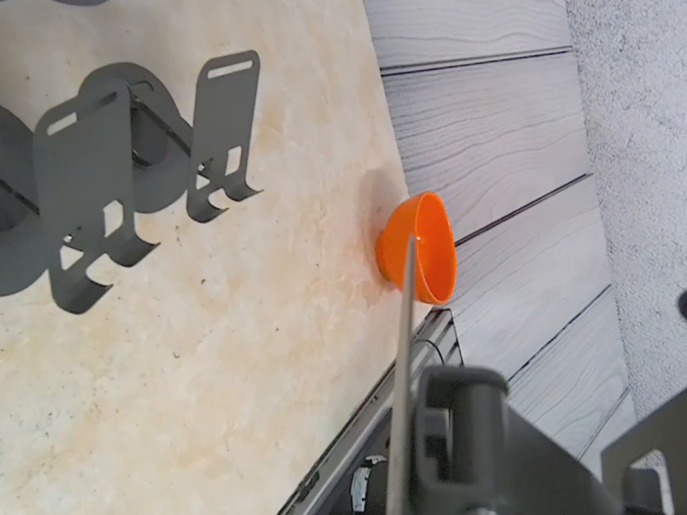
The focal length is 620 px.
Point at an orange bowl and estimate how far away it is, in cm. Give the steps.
Pixel: (420, 218)
Edge pixels: (377, 248), (455, 248)
Span in pixels = 455 - 377 = 78 px
Actual span ~ 8.0 cm
Distance from the camera = focal length * actual span / span in pixels = 620 * 8.0 / 78 = 63.6 cm
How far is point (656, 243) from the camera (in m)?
0.80
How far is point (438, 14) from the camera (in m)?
0.69
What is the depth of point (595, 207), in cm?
81.2
